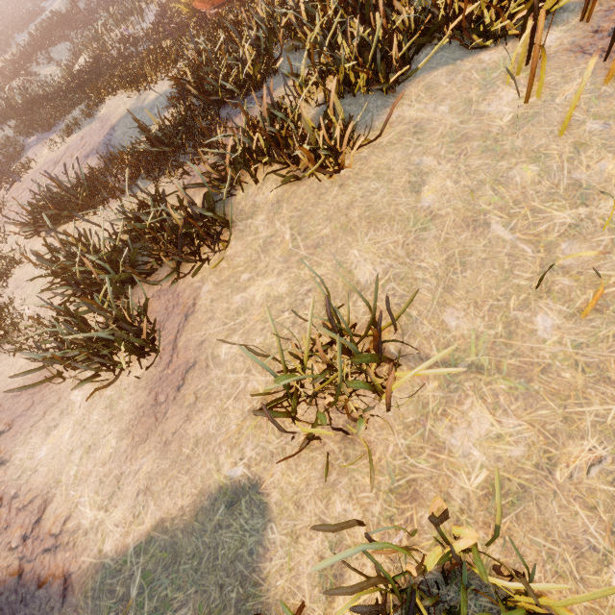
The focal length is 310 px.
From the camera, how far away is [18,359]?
21.4 feet

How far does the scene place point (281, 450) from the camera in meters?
3.66

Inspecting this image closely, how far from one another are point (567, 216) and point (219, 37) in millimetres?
11409

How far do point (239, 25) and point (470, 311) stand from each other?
1185cm

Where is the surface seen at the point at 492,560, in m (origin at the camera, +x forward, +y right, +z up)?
(2.58, 1.55, -2.12)

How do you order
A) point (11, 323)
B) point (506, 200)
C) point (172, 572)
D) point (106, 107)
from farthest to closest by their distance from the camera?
point (106, 107), point (11, 323), point (506, 200), point (172, 572)

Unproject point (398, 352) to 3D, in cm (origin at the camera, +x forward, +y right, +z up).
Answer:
(375, 111, -55)

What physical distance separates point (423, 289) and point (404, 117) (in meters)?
3.51

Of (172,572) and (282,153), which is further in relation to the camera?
(282,153)

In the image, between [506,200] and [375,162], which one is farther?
[375,162]

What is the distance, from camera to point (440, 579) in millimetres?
2625

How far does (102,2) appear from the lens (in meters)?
30.5

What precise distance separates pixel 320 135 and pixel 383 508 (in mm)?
5383

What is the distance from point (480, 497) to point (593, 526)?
79 centimetres

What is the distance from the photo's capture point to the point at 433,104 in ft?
17.6

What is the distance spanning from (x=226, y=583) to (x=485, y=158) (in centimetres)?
621

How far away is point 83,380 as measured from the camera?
511 cm

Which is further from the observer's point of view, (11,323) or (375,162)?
(11,323)

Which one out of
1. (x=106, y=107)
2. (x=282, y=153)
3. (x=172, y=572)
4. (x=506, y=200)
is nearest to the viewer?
(x=172, y=572)

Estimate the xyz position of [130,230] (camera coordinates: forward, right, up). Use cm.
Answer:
(720, -415, 181)

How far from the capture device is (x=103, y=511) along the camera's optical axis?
398cm

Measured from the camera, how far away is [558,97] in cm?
447

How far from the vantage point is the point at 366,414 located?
11.6 feet
